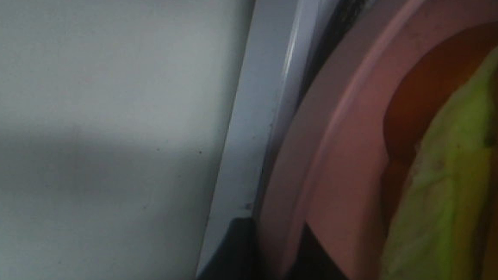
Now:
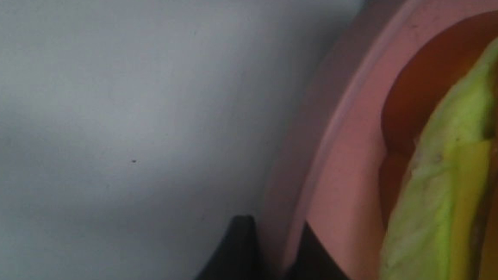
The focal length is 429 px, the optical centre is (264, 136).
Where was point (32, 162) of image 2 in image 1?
out of view
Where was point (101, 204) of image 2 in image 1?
out of view
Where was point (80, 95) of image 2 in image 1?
out of view
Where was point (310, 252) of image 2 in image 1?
on the gripper
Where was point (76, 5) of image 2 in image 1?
out of view
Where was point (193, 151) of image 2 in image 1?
[37, 265]
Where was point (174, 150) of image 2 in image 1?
[6, 273]
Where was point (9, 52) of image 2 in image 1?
out of view
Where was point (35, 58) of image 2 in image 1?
out of view
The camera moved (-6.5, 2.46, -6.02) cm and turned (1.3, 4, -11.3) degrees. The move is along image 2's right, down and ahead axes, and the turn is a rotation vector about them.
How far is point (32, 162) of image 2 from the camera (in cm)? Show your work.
Match in image 1: out of view, so can't triangulate
Estimated depth ≈ 17.1 cm
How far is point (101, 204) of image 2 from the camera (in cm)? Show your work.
Match in image 1: out of view, so can't triangulate
Estimated depth ≈ 19.0 cm
